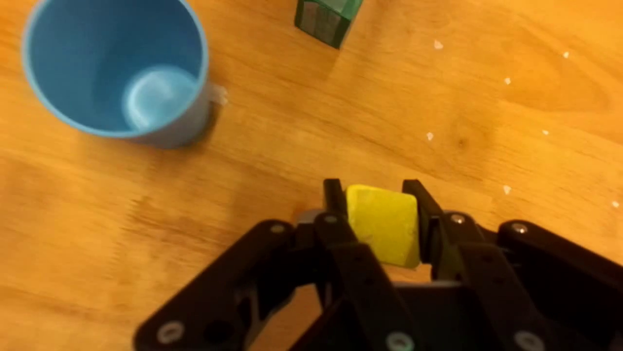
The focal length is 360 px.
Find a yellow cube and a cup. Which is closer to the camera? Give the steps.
Yellow cube: pixel (384, 226), depth ≈ 14.5 cm
Cup: pixel (68, 54), depth ≈ 18.4 cm
Compare the depths: 14.5 < 18.4
Closer: yellow cube
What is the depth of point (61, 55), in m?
0.179
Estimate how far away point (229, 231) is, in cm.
24.7
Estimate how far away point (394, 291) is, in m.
0.083
